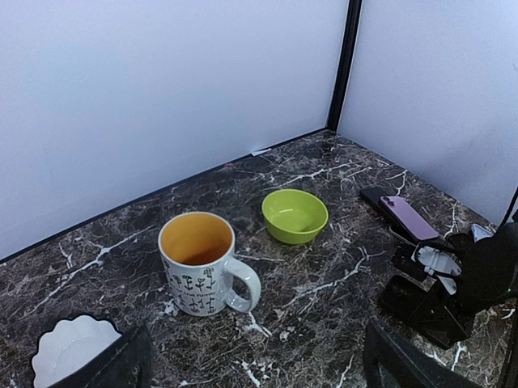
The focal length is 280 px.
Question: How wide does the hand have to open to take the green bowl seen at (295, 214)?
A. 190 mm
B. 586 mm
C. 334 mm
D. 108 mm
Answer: D. 108 mm

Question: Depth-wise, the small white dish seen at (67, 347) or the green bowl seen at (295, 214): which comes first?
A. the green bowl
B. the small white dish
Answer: B. the small white dish

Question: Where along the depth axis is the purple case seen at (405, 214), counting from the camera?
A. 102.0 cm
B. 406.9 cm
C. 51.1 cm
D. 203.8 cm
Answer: C. 51.1 cm

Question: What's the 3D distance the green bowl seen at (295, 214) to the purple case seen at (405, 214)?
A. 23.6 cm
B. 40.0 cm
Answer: A. 23.6 cm

